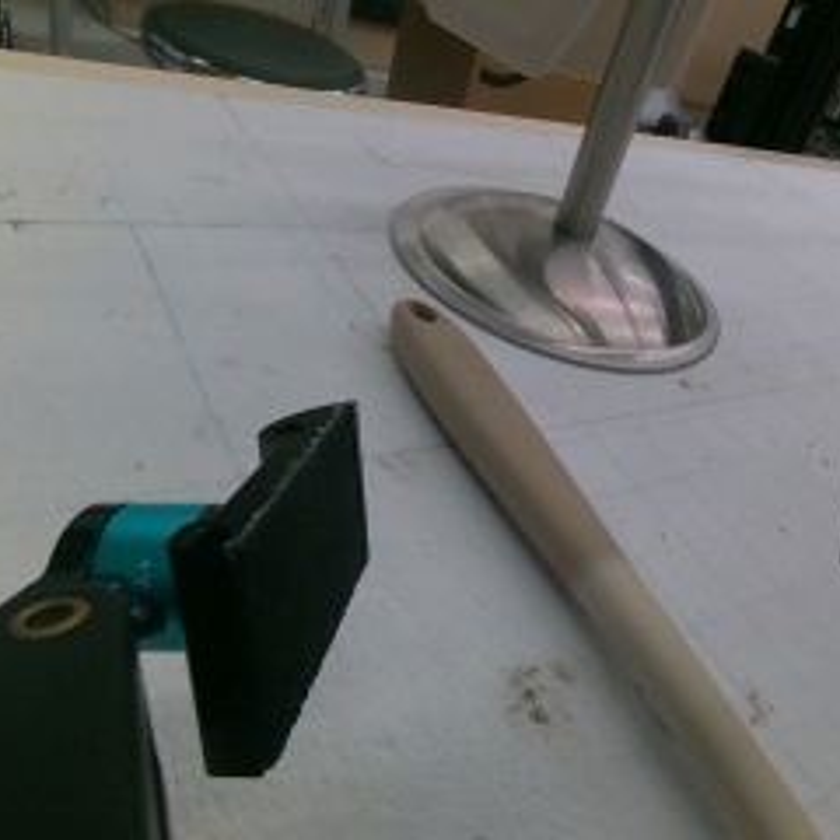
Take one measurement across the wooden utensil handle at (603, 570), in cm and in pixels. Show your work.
Real size ≈ 1.5 cm
Opposite edges: (572, 594), (623, 557)
Apparent size = √((623 − 572)² + (594 − 557)²) = 63 px
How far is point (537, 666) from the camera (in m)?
0.17
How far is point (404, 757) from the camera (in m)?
0.15
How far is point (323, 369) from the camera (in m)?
0.23
